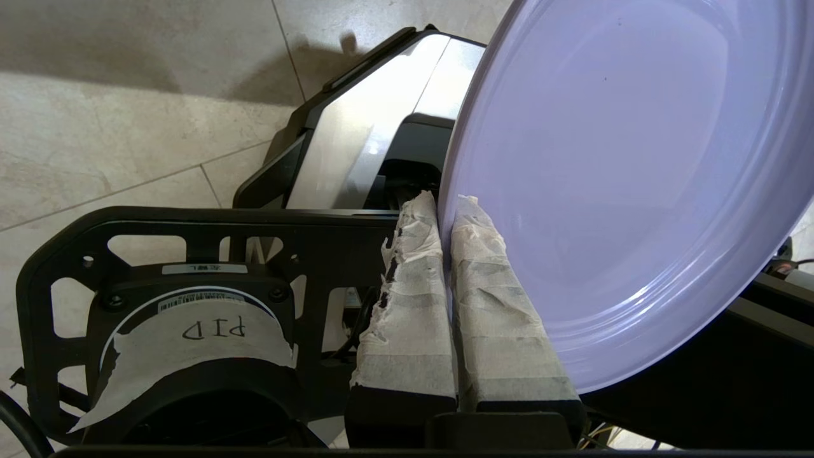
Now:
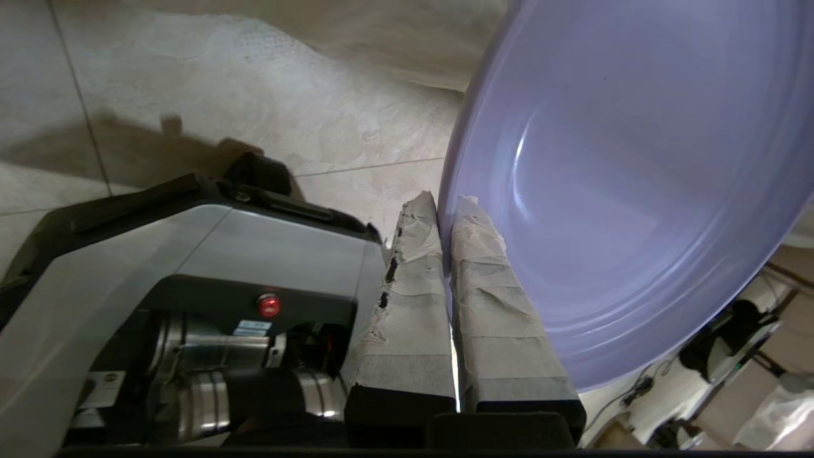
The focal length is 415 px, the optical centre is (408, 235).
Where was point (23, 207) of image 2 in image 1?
[253, 141]
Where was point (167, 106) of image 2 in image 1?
[343, 24]
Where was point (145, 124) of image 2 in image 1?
[329, 45]
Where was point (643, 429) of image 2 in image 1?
out of view
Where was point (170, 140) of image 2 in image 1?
[348, 58]
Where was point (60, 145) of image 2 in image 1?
[272, 78]
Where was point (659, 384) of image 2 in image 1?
out of view
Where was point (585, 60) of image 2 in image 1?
out of view
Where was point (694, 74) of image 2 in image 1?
out of view
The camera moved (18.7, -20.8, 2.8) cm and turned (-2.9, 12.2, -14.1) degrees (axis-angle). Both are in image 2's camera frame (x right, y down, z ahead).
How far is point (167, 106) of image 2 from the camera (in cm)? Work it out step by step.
In image 1: (343, 24)
Lens distortion: small
With the camera's turn undone = (343, 24) rotated by (2.9, -12.2, 14.1) degrees = (307, -35)
Shift in y = -35 − 106 = -141 px
Pixels from centre = -35 − 235 = -270 px
Depth = (focal length × move down − pixels from centre × move ahead) / shift = (415 × (-20.8) − (-270) × 2.8) / (-141) = (-8632 − (-756)) / (-141) = -7876 / (-141) = 55.9 cm
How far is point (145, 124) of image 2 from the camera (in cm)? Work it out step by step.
In image 1: (329, 45)
Lens distortion: small
With the camera's turn undone = (329, 45) rotated by (2.9, -12.2, 14.1) degrees = (287, -18)
Shift in x = 287 − 145 = 142 px
Pixels from centre = 287 − 408 = -121 px
Depth = (focal length × move right − pixels from centre × move ahead) / shift = (415 × 18.7 − (-121) × 2.8) / 142 = (7760.5 − (-338.8)) / 142 = 8099.3 / 142 = 57.0 cm
